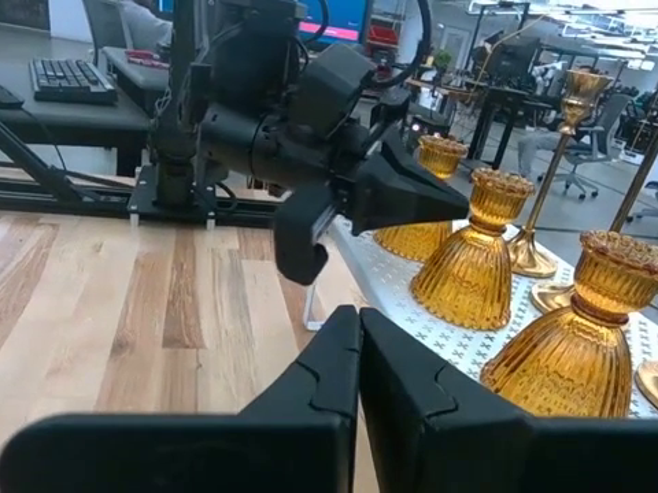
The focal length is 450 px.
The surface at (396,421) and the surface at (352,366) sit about 1.1 cm from each other.
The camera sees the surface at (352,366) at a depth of 7.4 cm.
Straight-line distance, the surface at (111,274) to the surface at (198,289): 10.0 cm.
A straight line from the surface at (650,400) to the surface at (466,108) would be 435.5 cm long.
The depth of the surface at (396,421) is 6.9 cm.
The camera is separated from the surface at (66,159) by 83.2 cm.
